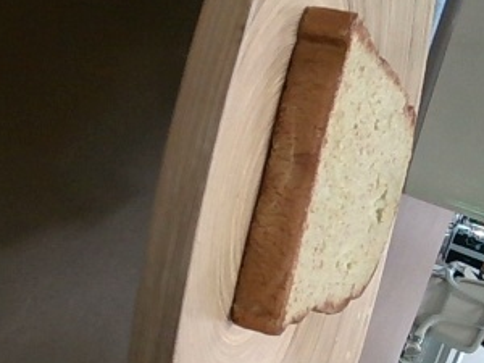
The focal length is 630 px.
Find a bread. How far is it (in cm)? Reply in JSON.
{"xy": [344, 123], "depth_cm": 18.5}
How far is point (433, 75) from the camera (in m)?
0.564
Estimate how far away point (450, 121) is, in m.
0.566
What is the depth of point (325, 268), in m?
0.209
